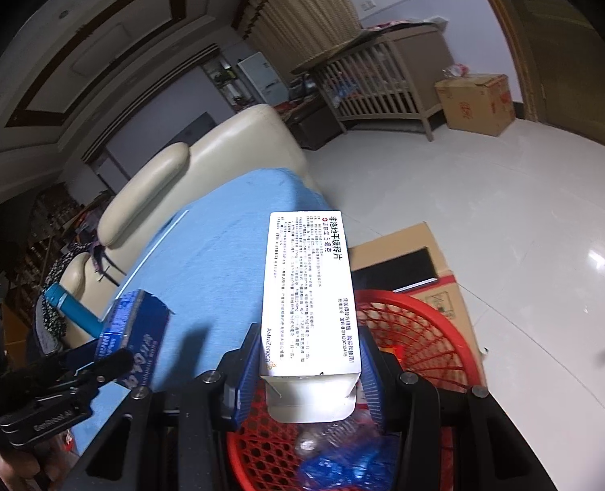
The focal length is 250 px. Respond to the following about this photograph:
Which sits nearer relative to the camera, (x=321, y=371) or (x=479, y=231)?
(x=321, y=371)

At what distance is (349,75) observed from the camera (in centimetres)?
169.3

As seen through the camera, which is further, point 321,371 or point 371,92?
point 371,92

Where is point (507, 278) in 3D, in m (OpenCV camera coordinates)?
(0.706, 0.099, 0.629)

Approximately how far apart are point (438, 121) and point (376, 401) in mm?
2124

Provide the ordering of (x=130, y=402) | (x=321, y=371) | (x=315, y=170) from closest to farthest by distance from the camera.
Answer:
1. (x=130, y=402)
2. (x=321, y=371)
3. (x=315, y=170)

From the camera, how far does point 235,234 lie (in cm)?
40.3

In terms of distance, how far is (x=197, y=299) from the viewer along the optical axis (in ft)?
1.051

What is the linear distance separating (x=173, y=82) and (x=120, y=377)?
16.200 ft

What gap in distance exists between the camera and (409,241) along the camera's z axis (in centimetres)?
42.4

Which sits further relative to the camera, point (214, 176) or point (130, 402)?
point (214, 176)

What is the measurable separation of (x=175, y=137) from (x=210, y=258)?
4.425 m

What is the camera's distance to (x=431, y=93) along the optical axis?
1340mm

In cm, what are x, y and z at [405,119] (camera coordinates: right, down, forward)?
(86.8, -108.9, 178.1)

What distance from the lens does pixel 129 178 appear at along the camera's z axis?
3.586 meters

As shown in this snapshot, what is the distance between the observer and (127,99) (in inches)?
115.73

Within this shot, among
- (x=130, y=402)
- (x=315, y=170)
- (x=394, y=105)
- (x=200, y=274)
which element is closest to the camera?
(x=130, y=402)

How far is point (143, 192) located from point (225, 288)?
71.7cm

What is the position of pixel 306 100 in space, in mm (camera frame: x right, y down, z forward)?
(38, -1684, 2513)

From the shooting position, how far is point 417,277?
1.187 feet

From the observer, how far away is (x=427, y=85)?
4.265ft

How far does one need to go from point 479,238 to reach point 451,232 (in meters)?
0.133

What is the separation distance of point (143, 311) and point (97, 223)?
351.1 cm
